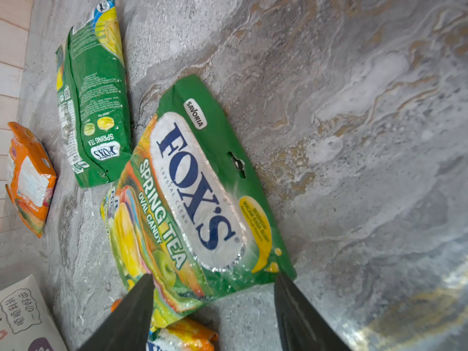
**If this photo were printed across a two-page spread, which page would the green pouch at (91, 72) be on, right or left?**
left

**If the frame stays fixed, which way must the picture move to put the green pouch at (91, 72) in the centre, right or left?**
right

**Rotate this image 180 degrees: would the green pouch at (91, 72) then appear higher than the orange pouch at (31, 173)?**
no

